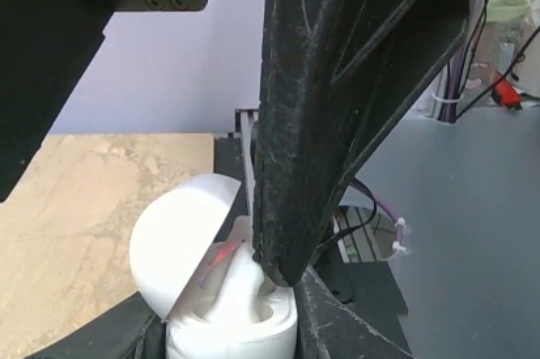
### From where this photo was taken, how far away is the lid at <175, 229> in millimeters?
About 94 mm.

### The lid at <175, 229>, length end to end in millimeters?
About 28 mm.

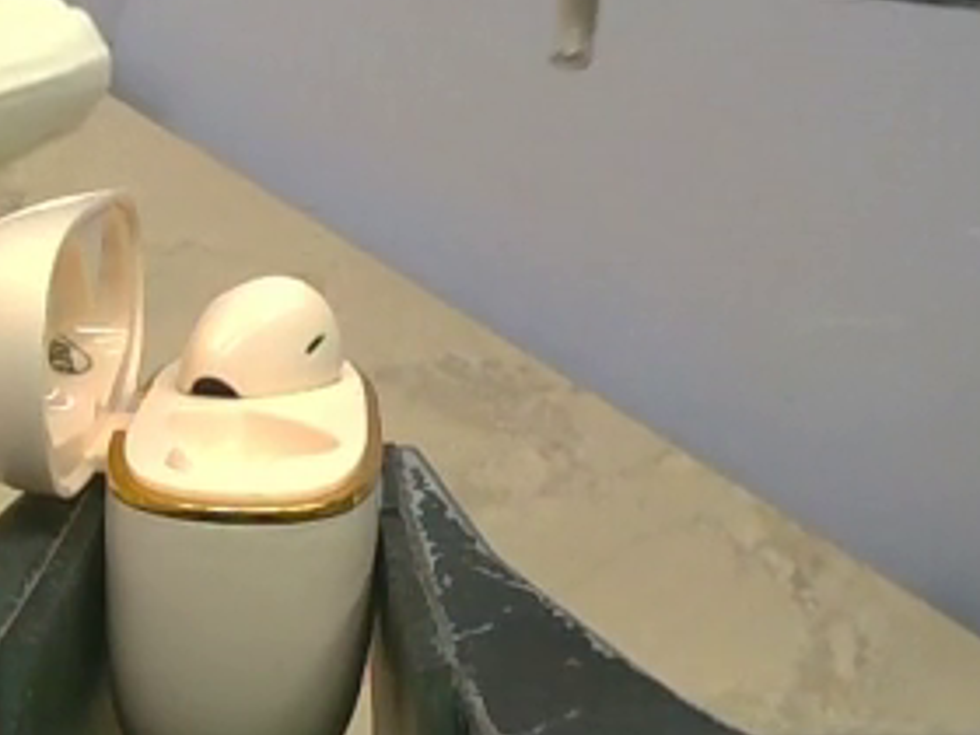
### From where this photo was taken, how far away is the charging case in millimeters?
About 105 mm.

